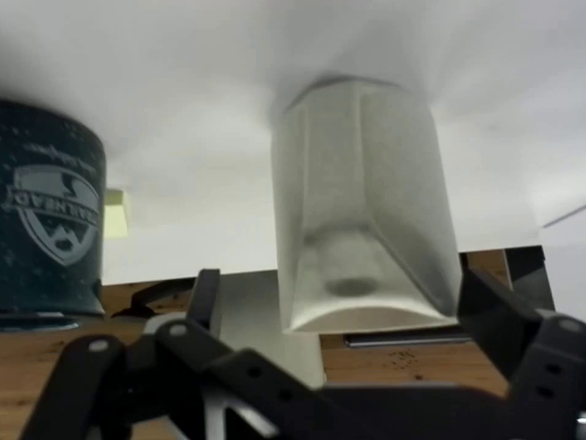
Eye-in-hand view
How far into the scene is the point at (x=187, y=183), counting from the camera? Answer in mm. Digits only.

288

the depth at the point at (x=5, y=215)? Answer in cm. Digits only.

17

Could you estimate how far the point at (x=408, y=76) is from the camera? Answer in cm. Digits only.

19

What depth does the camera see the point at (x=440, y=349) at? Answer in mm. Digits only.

1863

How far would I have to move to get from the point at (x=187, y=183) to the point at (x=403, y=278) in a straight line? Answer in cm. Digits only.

18

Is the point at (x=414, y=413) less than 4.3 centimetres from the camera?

No.

